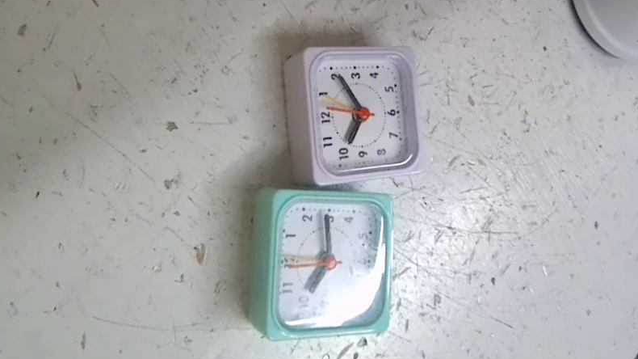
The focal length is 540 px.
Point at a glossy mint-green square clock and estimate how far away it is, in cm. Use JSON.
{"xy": [320, 289], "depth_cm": 23.3}
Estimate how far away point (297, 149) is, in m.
0.25
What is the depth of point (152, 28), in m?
0.24
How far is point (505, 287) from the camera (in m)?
0.31
